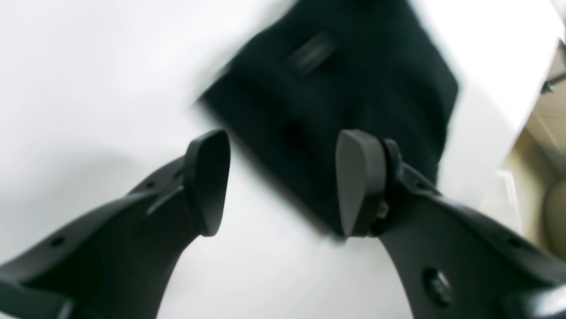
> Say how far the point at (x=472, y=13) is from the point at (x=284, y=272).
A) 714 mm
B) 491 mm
B)
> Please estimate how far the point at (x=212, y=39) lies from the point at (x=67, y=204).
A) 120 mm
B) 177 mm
B)
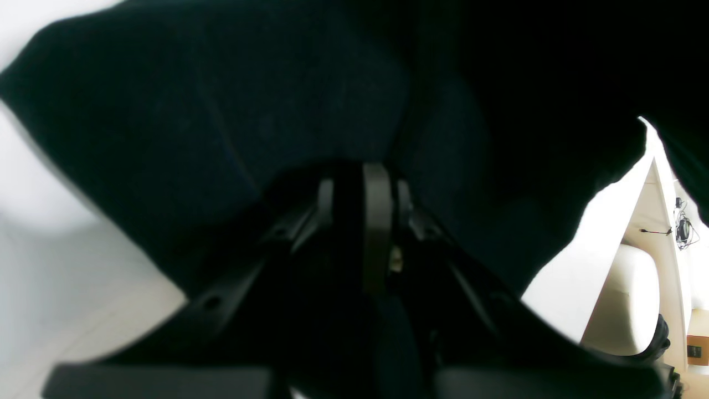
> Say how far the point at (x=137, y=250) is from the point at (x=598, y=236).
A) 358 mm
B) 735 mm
A)
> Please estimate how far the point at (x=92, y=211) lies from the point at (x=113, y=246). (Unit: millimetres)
11 mm.
